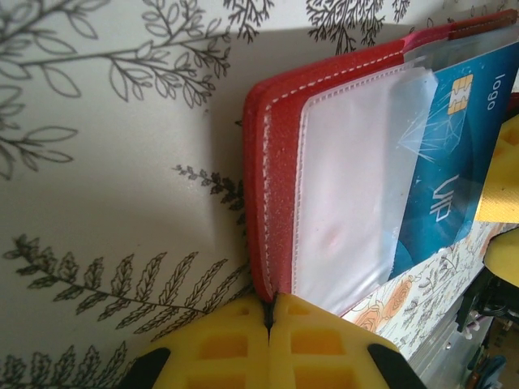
- What's the along-axis gap between the gripper tips and the wallet at pixel [368, 143] (inches)?
= 0.6
- Operator question: how far should I jog the arm left/right and up/down to center on the red card holder at pixel [274, 103] (inches)? Positive means right and down.
= (0.0, -2.4)
- To aim at the wallet at pixel [368, 143], where should the TCP go, across and up or down (inches)? Count right and down as positive.
= (1.1, -1.8)
